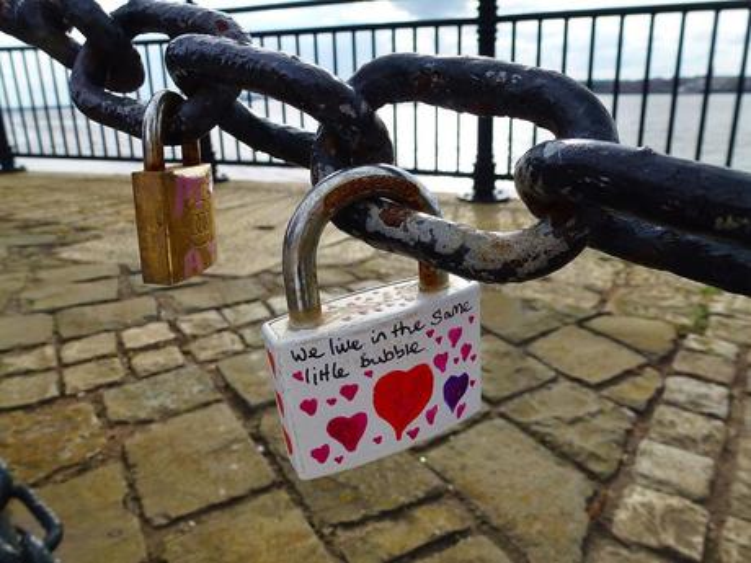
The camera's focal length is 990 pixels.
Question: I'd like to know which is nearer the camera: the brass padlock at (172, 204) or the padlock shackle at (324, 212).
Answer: the padlock shackle

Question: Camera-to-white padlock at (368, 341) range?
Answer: approximately 27.9 centimetres

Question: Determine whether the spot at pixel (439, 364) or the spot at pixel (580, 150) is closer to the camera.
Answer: the spot at pixel (580, 150)

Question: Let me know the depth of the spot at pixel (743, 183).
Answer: approximately 20.3 centimetres

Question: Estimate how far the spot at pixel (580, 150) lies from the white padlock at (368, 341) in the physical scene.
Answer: approximately 9.1 centimetres

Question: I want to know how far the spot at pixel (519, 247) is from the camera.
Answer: approximately 22.5 centimetres

